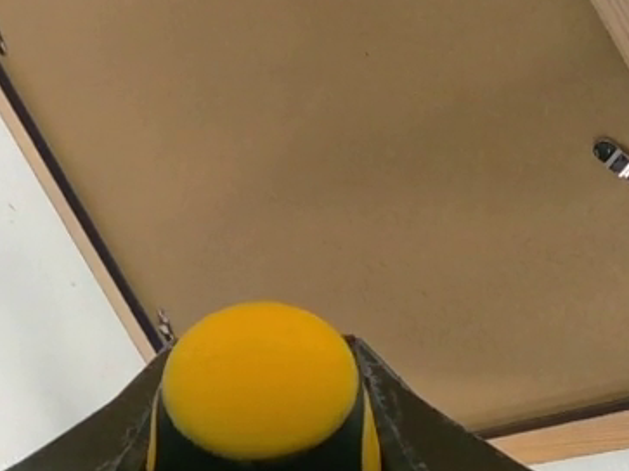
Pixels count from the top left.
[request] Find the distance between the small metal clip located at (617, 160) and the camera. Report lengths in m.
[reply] Approximately 0.252 meters.
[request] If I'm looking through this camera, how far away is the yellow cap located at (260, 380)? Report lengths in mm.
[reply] Somewhere near 97 millimeters.
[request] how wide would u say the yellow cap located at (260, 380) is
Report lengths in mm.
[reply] Just about 26 millimeters.
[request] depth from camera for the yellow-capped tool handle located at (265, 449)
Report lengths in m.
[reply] Depth: 0.091 meters.
